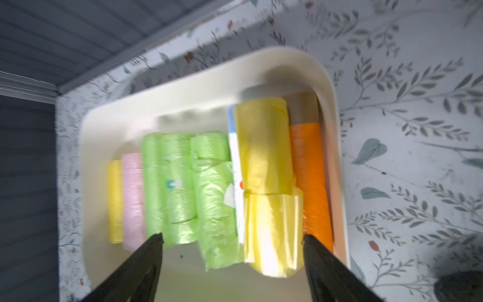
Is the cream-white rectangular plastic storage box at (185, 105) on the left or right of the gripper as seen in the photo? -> left
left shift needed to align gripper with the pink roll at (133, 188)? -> yes
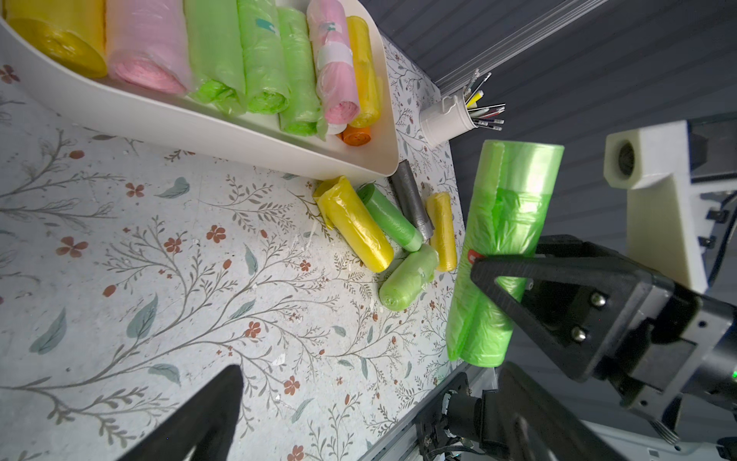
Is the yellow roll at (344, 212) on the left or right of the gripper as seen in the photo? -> left
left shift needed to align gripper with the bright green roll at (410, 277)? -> no
